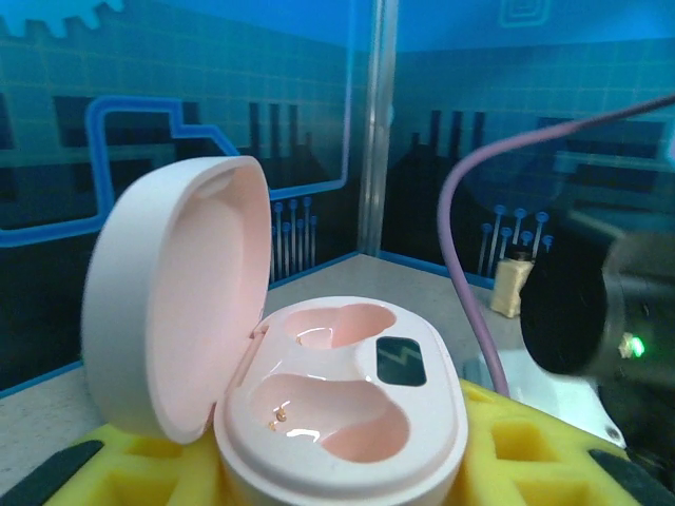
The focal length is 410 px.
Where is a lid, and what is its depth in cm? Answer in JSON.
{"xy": [179, 274], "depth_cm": 6.6}
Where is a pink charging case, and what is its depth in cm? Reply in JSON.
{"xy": [331, 401], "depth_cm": 6.7}
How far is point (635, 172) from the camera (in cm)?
61.8
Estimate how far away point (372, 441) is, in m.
0.06
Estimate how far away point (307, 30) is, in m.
0.68
